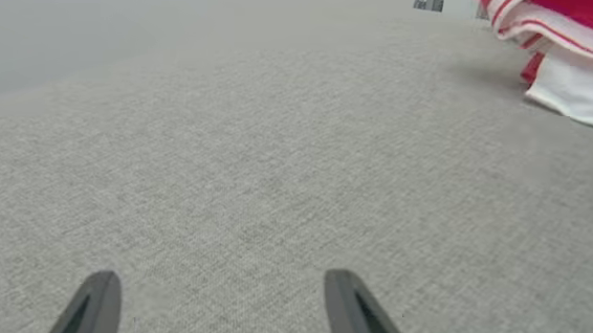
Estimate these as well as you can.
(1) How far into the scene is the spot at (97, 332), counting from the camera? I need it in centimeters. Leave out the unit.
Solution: 8.2
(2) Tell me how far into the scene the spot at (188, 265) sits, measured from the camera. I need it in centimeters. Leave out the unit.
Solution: 16.3
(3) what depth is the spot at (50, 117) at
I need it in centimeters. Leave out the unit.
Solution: 26.3
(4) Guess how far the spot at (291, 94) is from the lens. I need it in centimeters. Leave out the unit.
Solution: 30.0
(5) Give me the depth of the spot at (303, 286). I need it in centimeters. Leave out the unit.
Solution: 16.0
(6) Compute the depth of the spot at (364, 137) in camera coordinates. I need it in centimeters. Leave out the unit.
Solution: 25.7
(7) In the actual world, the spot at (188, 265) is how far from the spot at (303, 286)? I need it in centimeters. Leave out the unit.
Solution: 3.7
